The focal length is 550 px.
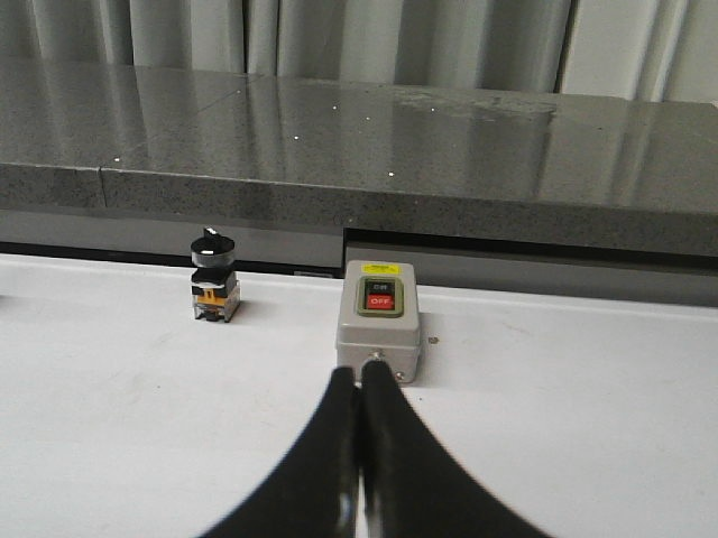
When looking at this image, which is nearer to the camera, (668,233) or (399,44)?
(668,233)

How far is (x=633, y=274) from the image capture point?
51.4 centimetres

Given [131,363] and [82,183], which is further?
[82,183]

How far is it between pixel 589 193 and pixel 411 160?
0.18 metres

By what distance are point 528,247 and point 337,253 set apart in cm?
18.0

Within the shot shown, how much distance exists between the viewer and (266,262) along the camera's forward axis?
0.55 meters

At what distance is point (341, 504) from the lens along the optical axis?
6.6 centimetres

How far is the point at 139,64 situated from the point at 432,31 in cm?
57.2

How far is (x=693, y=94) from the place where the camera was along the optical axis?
0.99m

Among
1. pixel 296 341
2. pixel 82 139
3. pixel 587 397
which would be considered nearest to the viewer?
pixel 587 397

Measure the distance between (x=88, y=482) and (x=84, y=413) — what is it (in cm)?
6.0

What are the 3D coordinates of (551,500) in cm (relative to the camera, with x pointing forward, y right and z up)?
(31.5, 11.1, -13.8)

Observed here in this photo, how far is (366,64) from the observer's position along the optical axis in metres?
1.08

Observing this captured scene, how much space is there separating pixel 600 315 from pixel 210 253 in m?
0.34

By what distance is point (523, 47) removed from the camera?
3.402 ft

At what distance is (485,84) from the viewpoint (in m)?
1.08

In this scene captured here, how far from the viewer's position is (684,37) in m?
0.95

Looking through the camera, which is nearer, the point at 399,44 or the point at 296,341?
the point at 296,341

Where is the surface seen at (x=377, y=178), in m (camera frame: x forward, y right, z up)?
(0.519, 0.021, 0.073)

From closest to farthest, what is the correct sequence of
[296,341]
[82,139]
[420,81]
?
[296,341], [82,139], [420,81]

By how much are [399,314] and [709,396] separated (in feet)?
0.77

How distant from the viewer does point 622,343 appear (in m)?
0.46

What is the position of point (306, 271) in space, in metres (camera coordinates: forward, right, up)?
(0.546, -0.048, -0.016)
